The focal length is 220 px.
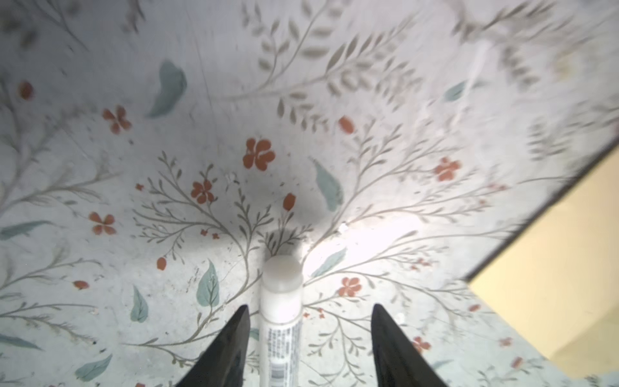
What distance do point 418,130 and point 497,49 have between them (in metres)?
0.05

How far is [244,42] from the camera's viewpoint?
0.10m

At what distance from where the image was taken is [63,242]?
0.397 feet

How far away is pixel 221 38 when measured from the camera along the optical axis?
0.324 feet

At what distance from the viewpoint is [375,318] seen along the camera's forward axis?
88 millimetres

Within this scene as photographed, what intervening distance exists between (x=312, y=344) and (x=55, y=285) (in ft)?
0.53

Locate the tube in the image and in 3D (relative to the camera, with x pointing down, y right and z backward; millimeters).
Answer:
(280,302), at (53, -15, -113)

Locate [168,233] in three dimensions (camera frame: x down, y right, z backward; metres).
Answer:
(0.021, -0.080, -0.123)

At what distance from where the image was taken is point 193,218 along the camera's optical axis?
0.399 ft

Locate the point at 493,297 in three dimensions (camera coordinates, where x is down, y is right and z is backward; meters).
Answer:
(0.067, 0.126, -0.149)

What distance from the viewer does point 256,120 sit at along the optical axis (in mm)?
109

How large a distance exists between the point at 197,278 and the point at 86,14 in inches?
5.09

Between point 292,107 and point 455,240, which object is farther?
point 455,240

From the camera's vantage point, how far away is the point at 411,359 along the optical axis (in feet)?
0.21

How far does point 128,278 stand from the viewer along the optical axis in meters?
0.13

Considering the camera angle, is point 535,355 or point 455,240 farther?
point 535,355

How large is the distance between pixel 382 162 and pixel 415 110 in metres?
0.03

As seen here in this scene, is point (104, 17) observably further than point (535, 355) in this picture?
No
